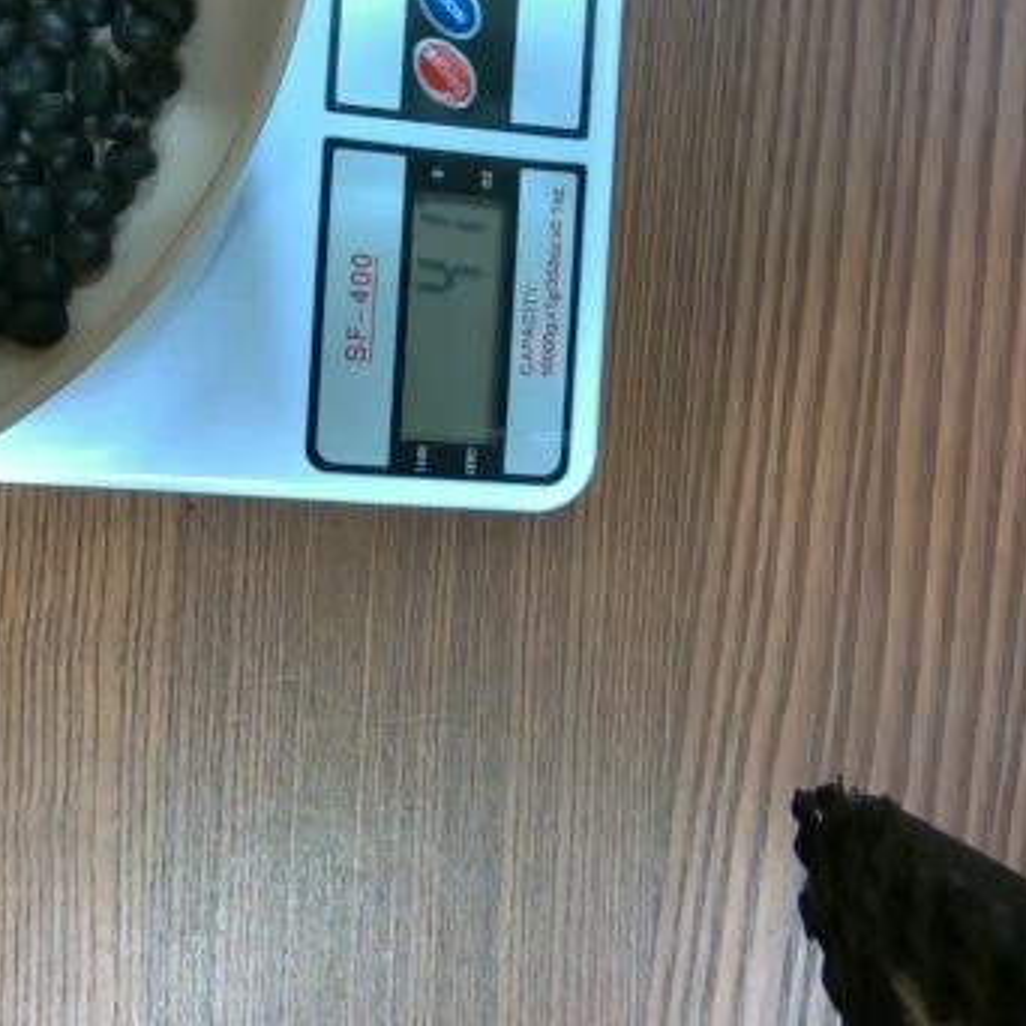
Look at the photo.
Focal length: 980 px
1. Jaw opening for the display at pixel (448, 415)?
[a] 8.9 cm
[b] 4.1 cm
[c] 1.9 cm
[c] 1.9 cm
